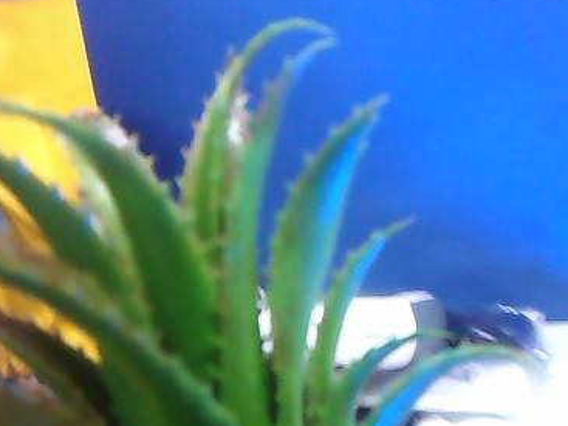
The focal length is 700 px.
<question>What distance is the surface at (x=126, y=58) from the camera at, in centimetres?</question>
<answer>65.5 centimetres</answer>
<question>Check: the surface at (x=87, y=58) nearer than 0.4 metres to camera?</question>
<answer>No</answer>
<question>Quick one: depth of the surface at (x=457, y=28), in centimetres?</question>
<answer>58.5 centimetres</answer>
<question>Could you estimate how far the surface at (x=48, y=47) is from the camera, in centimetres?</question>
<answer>57.8 centimetres</answer>
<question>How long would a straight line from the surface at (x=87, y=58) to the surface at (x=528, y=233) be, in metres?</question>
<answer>0.430 metres</answer>
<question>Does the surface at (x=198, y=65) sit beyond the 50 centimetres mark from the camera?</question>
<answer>Yes</answer>
